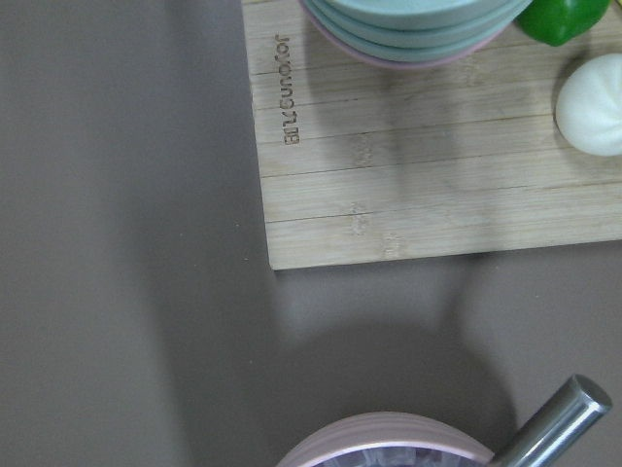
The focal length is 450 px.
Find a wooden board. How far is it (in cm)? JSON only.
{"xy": [441, 161], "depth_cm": 29.7}
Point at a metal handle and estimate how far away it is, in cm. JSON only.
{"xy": [579, 403], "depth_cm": 19.5}
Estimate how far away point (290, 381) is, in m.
0.337
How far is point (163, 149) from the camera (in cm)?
32.3
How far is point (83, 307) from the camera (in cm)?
33.9
